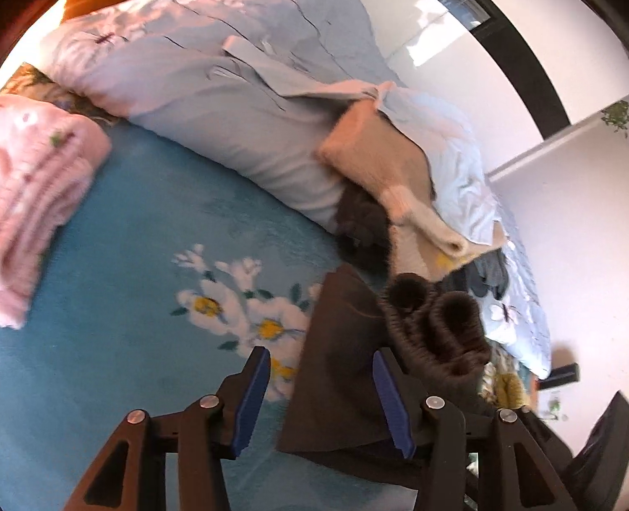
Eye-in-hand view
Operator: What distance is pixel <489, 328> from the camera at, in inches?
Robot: 17.2 inches.
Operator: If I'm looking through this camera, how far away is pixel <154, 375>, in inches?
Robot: 6.4 inches.
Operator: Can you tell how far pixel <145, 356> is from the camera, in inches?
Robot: 6.5 inches.
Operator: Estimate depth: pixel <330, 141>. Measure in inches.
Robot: 11.6 inches.
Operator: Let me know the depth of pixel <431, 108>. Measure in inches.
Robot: 13.9 inches.
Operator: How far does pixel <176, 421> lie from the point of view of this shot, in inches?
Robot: 2.4 inches.
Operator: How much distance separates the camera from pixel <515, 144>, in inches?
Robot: 46.9 inches.
